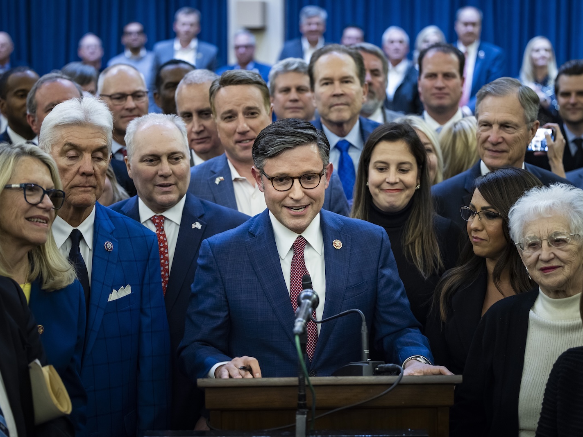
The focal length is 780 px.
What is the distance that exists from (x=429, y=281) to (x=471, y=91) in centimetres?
527

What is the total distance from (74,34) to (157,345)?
33.7 ft

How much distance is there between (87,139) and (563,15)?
9605 mm

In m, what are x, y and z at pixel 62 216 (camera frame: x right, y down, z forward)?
(-0.91, -0.01, 3.09)

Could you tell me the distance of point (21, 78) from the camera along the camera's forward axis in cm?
549

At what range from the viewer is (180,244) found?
343cm

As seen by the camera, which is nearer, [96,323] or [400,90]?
[96,323]

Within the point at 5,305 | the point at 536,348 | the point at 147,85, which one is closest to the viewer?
the point at 5,305

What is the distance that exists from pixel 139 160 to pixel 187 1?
30.4ft

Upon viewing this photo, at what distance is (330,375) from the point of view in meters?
2.86

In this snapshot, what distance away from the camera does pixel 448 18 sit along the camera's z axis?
11.3m

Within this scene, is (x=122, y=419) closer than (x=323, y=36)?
Yes

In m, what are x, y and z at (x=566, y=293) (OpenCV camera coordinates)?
(1.02, 0.28, 2.89)

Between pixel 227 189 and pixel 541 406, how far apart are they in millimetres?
1959

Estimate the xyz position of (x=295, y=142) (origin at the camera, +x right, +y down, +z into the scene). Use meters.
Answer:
(0.01, -0.28, 2.88)

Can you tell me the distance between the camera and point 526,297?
2.99 m

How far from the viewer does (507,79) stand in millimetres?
4241

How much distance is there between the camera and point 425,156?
3751 millimetres

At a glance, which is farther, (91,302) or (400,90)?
(400,90)

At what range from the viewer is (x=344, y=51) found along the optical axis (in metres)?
5.04

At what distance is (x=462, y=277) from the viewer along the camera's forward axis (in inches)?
133

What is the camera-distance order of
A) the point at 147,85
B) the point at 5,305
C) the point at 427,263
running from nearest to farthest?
the point at 5,305
the point at 427,263
the point at 147,85

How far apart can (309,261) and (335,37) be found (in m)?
9.21
